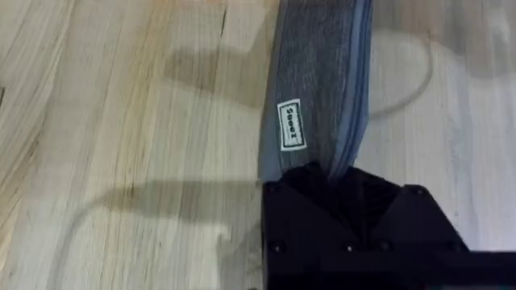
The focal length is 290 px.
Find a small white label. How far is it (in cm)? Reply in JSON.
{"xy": [291, 125], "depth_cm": 21.3}
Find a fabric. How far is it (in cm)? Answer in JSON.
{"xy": [318, 121], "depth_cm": 19.8}
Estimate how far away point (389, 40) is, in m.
0.30
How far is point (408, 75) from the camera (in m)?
0.29
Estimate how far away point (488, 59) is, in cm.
30.4
